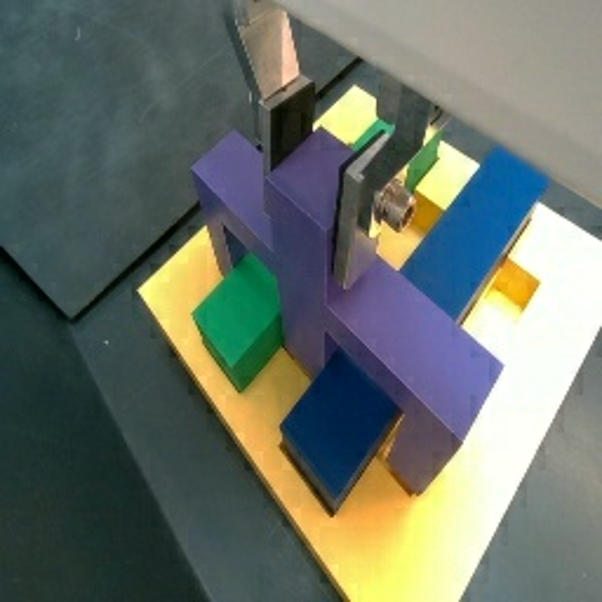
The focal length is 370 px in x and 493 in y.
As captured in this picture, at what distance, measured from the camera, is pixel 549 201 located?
0.32 metres

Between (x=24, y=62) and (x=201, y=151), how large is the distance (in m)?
0.14

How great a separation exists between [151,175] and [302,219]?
0.25 m

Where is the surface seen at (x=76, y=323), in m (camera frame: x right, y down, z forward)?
(-0.189, 0.013, 0.318)

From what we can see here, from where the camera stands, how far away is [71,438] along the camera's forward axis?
0.731 feet

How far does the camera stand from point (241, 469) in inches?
9.87

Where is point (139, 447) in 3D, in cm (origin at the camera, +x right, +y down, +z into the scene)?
(-11.1, 7.8, 26.5)

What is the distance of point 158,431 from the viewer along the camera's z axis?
268mm

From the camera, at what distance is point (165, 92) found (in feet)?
1.10

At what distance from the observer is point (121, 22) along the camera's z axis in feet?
1.04

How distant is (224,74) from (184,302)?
0.20 metres

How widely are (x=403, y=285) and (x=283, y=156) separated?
0.06 metres

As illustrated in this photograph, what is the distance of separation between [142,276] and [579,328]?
0.33 metres

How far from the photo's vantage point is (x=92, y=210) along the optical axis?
315mm

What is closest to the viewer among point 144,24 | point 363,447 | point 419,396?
point 419,396

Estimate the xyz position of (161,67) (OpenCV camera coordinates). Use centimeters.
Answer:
(-12.1, -16.2, 33.3)

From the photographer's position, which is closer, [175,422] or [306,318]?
[306,318]

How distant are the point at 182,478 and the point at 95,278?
0.16 m

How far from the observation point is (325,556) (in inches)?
6.98

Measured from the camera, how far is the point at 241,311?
0.684 feet

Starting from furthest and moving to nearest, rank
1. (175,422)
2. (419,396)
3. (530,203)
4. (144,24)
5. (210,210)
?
(144,24), (175,422), (530,203), (210,210), (419,396)

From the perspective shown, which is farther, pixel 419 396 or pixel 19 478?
pixel 19 478

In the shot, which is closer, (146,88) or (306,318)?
(306,318)
